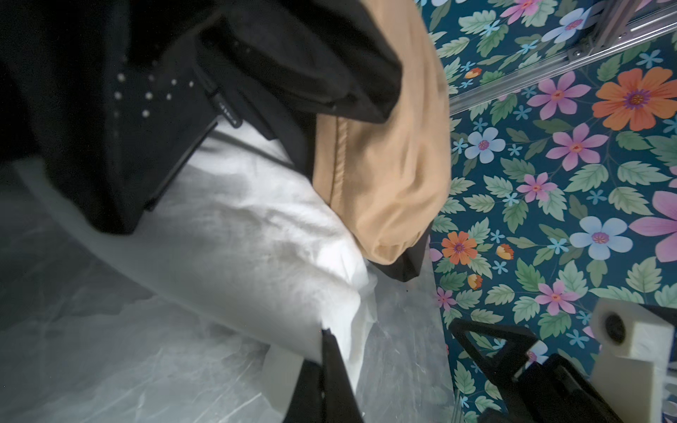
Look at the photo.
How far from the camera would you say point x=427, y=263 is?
23.6 inches

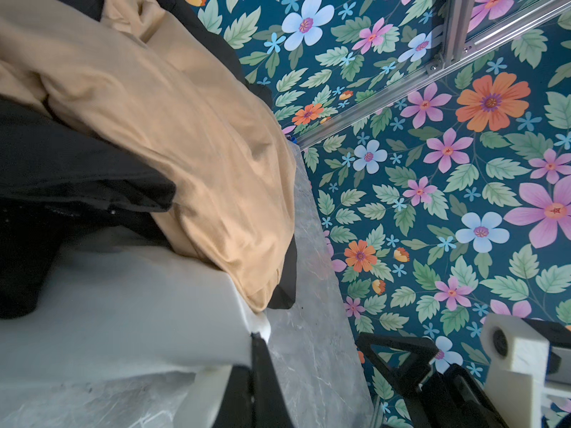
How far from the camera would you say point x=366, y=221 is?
28.3 inches

